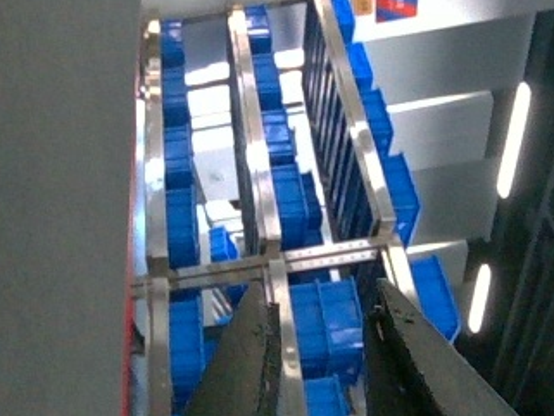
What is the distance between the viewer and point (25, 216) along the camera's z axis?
0.522 meters

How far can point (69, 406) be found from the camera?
0.572 metres

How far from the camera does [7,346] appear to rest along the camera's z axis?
1.507 ft

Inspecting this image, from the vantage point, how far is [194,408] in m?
0.074

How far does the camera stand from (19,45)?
1.832ft

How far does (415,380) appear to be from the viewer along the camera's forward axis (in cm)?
7.8

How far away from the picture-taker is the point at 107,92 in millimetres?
854

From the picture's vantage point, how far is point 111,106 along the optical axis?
0.867m

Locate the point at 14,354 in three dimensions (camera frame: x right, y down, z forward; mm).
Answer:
(-178, 99, 471)

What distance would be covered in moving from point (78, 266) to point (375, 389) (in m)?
0.591

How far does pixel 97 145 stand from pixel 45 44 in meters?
0.168

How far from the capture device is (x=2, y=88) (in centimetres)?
50.6

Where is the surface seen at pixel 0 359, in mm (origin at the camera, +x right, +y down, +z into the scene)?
(-178, 97, 447)

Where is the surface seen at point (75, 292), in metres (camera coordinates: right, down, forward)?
(-0.182, 0.075, 0.626)
